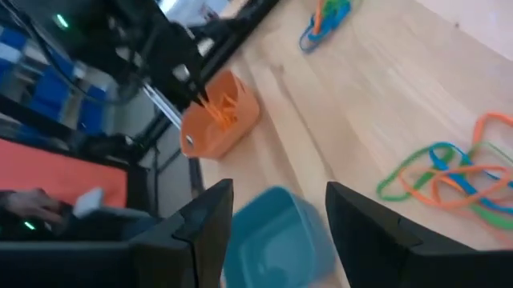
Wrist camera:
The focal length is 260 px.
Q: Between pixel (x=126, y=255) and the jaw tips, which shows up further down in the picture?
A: Pixel (x=126, y=255) is further down in the picture.
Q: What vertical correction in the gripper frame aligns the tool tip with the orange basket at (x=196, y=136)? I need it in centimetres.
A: Go 10.3 cm down.
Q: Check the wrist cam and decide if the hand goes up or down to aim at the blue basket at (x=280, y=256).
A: Go down.
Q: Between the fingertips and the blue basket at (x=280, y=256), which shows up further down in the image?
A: In the image, the blue basket at (x=280, y=256) appears further down.
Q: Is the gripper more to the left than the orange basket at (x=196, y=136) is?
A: No.
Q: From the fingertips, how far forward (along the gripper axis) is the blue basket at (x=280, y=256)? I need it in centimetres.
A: 15.7 cm in the pointing direction.
